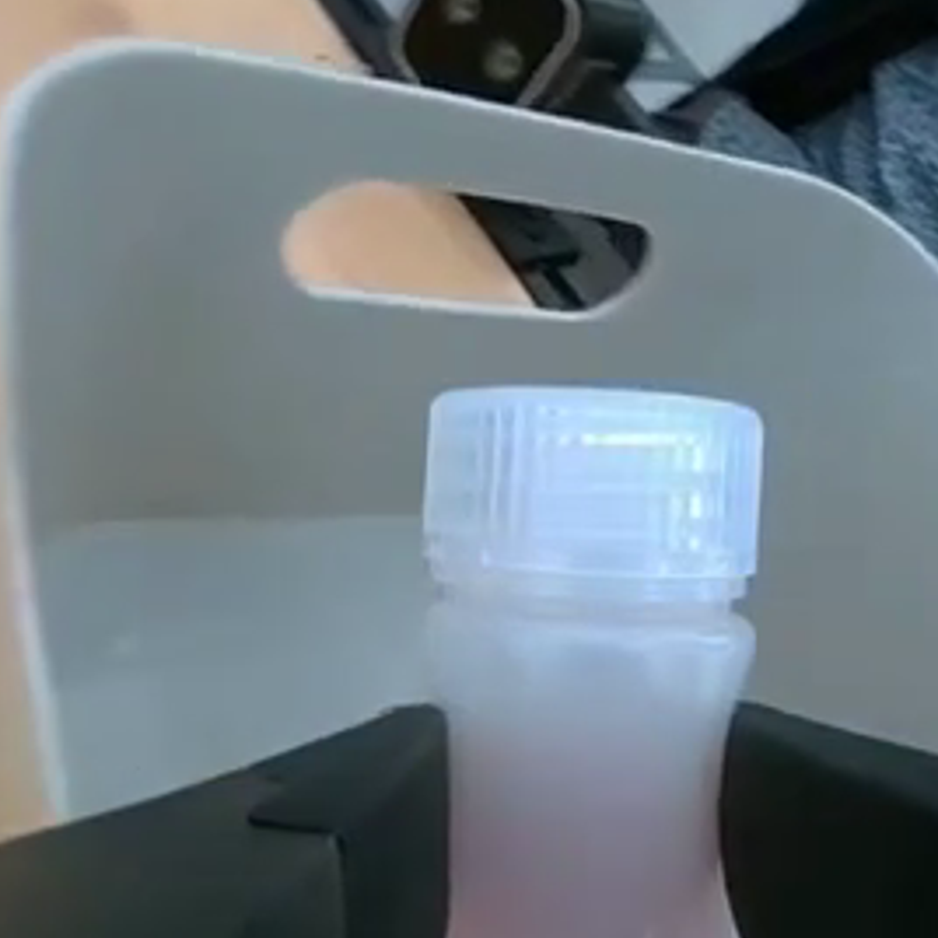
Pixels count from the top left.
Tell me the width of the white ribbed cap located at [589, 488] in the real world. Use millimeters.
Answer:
16mm
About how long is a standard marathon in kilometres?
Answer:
About 42 kilometres
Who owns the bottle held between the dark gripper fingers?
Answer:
The photo can't show who owns the bottle, so I can't tell.
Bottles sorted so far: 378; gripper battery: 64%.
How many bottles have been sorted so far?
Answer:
378 bottles
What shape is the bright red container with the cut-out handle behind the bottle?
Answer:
The container with the cut-out handle is grey, not bright red, and it has rounded corners.
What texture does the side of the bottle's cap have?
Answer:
Ribbed
